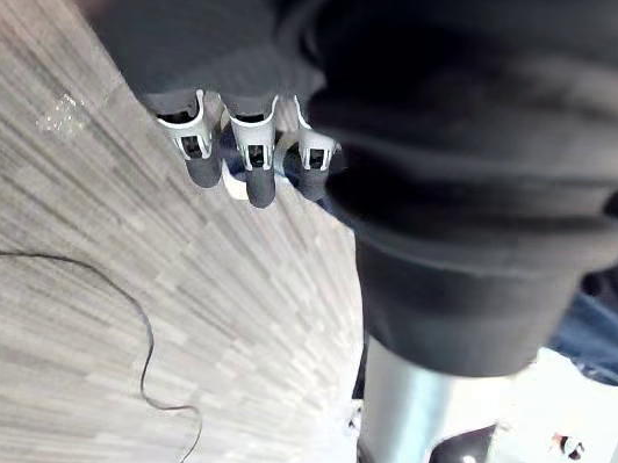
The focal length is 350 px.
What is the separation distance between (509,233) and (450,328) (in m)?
0.019

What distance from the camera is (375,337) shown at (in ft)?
0.257

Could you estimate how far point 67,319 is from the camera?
0.725 meters

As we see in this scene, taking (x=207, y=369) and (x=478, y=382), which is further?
(x=207, y=369)

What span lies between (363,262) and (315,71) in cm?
3.9

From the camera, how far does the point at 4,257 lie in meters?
0.594

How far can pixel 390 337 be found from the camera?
0.070 metres

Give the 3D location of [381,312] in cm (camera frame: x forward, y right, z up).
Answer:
(7.0, 1.5, -1.6)

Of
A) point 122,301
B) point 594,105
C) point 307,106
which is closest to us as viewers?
point 594,105

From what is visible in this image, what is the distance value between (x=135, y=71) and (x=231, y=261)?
93.3cm

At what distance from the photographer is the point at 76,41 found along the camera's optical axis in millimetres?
551

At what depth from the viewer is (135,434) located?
96.9 centimetres

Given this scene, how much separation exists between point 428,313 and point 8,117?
0.685 meters

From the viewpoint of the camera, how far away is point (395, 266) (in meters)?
0.065

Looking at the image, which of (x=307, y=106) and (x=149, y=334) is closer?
(x=307, y=106)

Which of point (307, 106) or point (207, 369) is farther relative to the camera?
point (207, 369)

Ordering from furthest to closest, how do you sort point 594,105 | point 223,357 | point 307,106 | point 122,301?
point 223,357, point 122,301, point 307,106, point 594,105

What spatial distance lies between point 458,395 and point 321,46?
70 millimetres

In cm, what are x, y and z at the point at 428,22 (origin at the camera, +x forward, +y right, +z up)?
(4.7, 1.6, 2.7)

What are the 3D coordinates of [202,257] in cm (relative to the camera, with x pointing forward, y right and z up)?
(91.3, -27.9, -6.8)

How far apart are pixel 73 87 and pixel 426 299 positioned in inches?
27.30

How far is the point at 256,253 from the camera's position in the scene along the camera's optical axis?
105.8 cm

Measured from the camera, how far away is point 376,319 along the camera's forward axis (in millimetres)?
72
